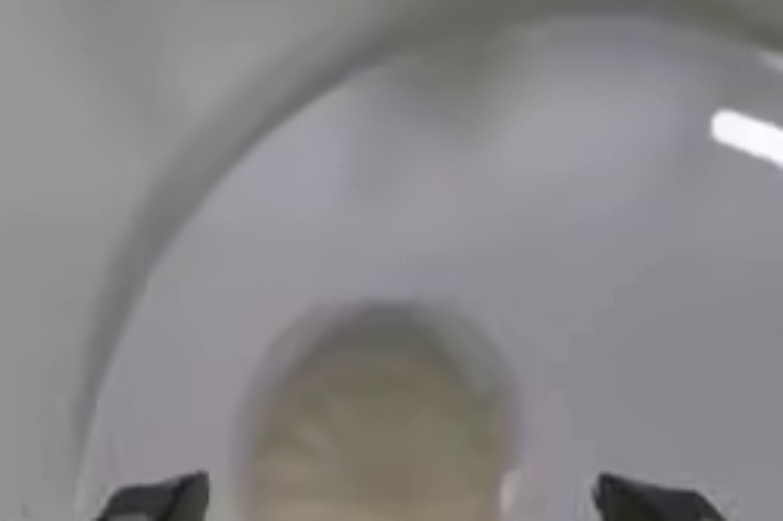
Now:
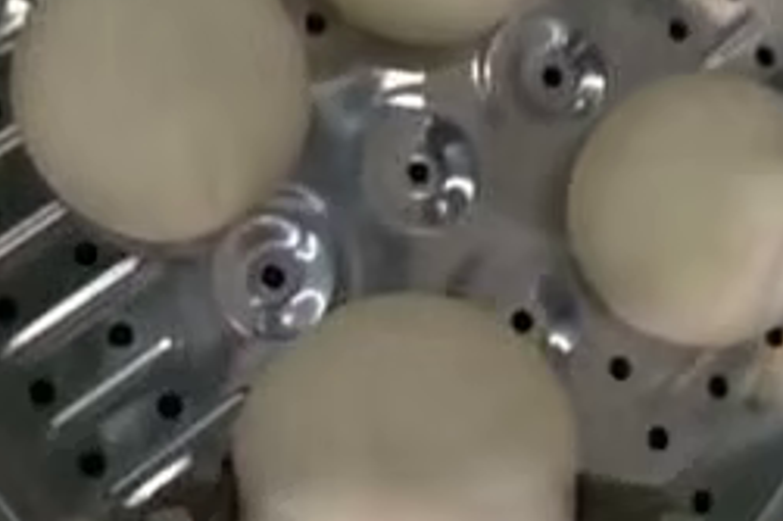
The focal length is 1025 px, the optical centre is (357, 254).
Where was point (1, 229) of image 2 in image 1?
out of view
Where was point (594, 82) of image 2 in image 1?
out of view
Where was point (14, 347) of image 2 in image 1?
out of view
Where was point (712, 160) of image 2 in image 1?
out of view
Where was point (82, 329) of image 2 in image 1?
out of view
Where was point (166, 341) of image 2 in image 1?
out of view
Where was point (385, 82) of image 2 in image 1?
out of view
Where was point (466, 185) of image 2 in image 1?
out of view
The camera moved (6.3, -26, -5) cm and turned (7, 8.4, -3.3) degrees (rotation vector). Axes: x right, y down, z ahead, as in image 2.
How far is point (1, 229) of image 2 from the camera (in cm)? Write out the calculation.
Same point in image 1: out of view, so can't triangulate
Depth ≈ 26.6 cm
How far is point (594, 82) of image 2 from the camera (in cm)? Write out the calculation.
Same point in image 1: out of view, so can't triangulate
Depth ≈ 30.0 cm
